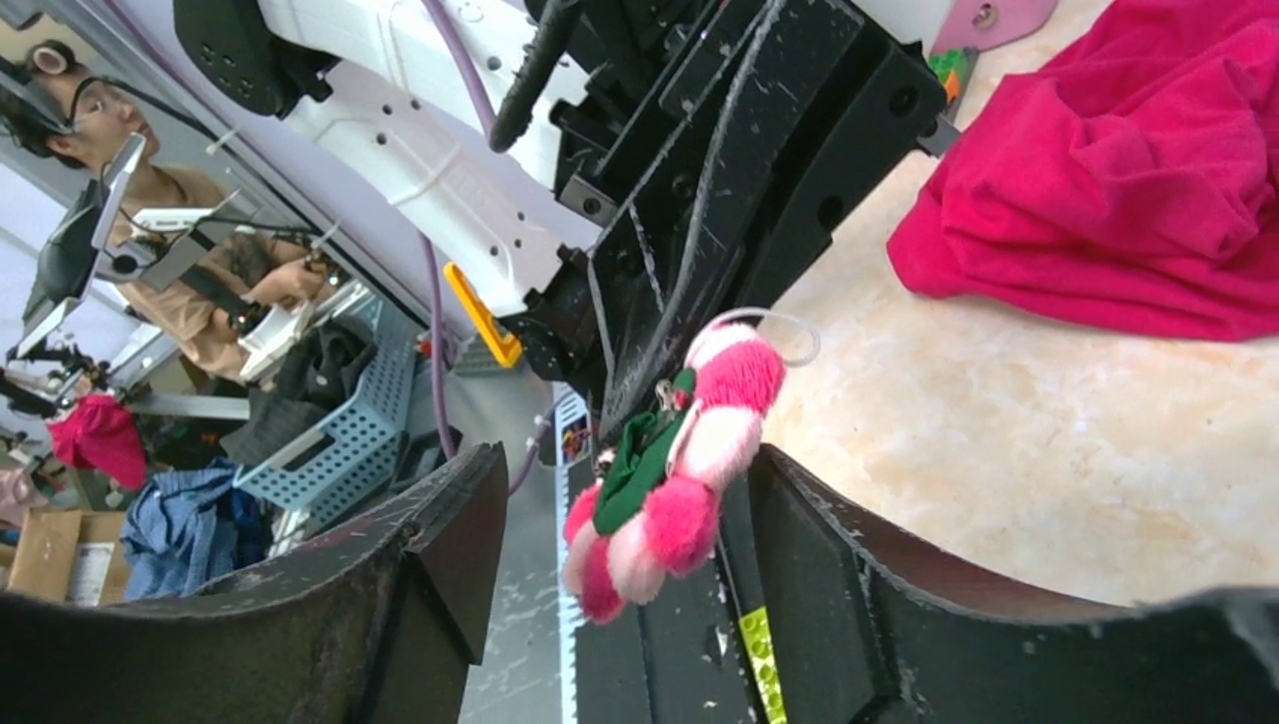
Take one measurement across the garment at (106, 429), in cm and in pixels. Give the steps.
Physical size ≈ 25.0 cm
Opposite edges: (90, 468), (118, 401)
Size in pixels = √((118 - 90)² + (468 - 401)²) = 73 px
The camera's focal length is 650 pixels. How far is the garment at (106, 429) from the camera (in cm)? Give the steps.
Depth = focal length × physical size / size in pixels = 650 × 25.0 / 73 = 222.6 cm
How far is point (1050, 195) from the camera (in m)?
0.368
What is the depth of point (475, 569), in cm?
12.0
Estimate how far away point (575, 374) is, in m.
0.540
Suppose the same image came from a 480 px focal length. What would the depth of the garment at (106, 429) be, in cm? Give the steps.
Depth = focal length × physical size / size in pixels = 480 × 25.0 / 73 = 164.4 cm
